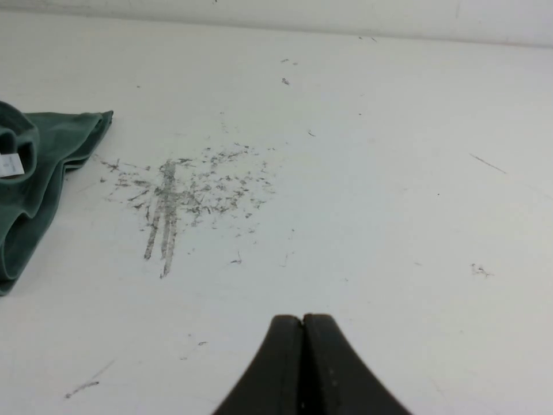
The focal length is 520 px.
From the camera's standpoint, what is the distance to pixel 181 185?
1.373 feet

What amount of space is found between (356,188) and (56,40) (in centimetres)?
48.4

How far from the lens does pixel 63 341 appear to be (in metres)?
0.288

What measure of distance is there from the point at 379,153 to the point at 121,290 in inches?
10.23

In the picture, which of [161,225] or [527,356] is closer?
[527,356]

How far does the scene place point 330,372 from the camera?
8.8 centimetres

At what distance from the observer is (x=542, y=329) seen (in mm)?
302

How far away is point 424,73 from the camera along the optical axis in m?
0.637

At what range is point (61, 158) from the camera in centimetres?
40.6

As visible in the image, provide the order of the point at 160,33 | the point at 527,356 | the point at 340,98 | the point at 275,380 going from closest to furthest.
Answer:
the point at 275,380 < the point at 527,356 < the point at 340,98 < the point at 160,33

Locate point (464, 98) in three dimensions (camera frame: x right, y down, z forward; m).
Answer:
(0.207, -0.120, 0.576)

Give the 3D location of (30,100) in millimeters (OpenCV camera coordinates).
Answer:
(-248, -108, 537)

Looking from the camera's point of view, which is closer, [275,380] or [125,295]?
[275,380]

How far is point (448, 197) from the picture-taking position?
0.416m

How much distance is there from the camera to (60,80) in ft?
1.909

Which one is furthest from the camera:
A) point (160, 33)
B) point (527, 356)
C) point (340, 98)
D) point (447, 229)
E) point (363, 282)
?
point (160, 33)

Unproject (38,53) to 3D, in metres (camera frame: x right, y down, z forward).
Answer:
(-0.288, -0.187, 0.647)

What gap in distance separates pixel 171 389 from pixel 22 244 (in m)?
0.153

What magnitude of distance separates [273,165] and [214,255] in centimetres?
12.7

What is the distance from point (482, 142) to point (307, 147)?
6.64 inches

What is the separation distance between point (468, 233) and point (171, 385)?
234 mm

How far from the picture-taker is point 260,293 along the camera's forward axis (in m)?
0.322

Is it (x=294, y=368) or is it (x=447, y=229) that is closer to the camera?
(x=294, y=368)
